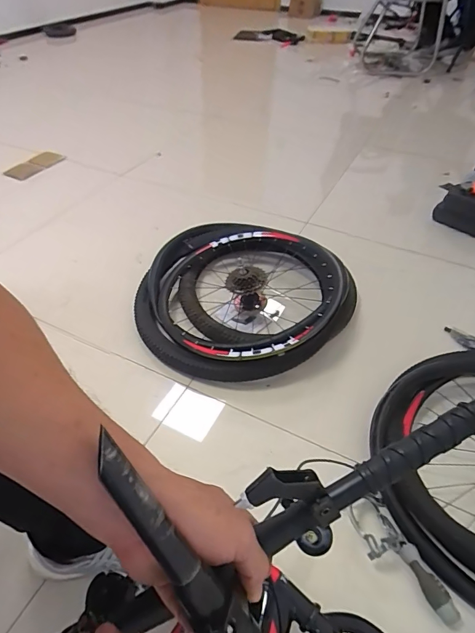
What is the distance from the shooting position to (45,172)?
1.73 m

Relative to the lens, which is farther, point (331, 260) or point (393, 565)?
point (331, 260)

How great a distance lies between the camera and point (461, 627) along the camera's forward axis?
0.59 meters

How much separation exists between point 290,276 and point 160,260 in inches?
15.64

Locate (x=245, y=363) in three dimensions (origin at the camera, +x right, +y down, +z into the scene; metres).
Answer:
(0.016, 0.105, 0.877)

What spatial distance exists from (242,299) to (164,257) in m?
0.29

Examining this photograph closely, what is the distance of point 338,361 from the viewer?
1.02 meters

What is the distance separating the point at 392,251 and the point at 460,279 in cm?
20.7

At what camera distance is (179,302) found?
1.07 meters

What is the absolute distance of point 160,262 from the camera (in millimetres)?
1153

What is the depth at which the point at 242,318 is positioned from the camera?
1.07m

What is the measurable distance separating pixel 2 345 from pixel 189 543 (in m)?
0.18

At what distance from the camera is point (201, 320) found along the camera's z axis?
1.02 m

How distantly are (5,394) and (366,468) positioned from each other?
0.28 m

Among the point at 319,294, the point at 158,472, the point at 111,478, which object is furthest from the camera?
the point at 319,294

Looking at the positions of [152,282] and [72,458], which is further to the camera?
[152,282]

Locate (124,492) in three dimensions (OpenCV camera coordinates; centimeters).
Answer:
(-7.1, 11.0, 24.3)

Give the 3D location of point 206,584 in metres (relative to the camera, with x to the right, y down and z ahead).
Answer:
(-0.021, 0.176, 0.255)

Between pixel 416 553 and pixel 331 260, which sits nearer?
pixel 416 553

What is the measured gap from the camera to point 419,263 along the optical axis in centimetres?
125.7

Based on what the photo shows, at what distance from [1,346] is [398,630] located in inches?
27.11

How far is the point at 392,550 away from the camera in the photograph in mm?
666

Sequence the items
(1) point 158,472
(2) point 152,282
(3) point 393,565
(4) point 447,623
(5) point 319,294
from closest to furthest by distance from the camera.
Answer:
1. (1) point 158,472
2. (4) point 447,623
3. (3) point 393,565
4. (5) point 319,294
5. (2) point 152,282
